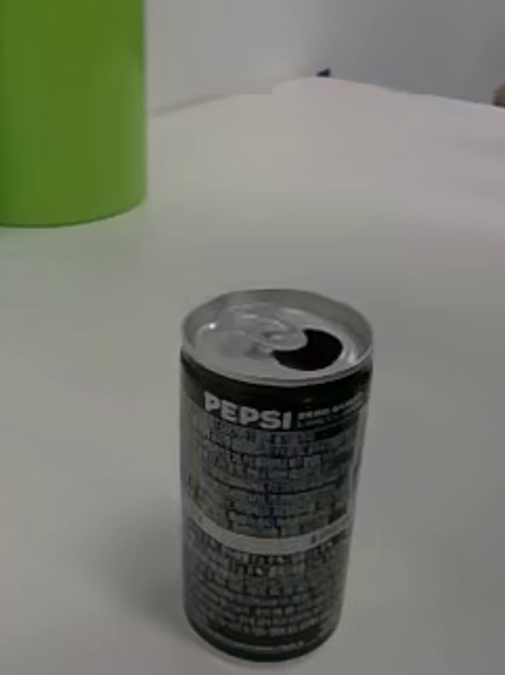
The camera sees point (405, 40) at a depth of 48.0 inches.
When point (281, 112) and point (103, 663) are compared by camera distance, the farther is point (281, 112).
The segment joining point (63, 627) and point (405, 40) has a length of 44.6 inches.
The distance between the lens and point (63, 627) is 10.2 inches.
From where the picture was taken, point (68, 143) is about 21.5 inches away.
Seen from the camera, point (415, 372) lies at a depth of 16.1 inches.
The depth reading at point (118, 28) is 21.1 inches.
